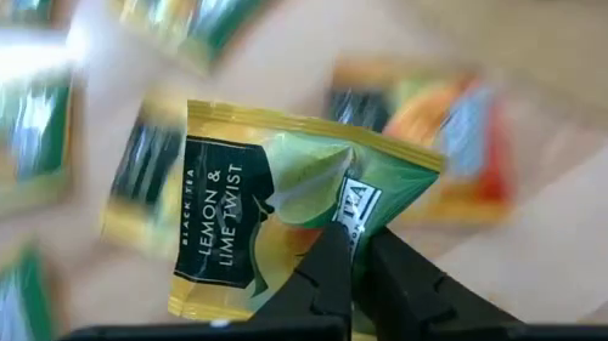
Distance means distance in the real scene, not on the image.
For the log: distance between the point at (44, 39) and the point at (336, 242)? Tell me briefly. Close to 0.207 metres.
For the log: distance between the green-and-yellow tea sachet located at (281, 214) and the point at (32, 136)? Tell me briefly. Close to 0.152 metres.
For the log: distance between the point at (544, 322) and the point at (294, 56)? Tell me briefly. Close to 0.147 metres.
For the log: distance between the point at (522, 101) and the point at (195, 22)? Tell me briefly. Close to 0.153 metres.
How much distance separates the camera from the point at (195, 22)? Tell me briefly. Somewhere near 0.194 metres.
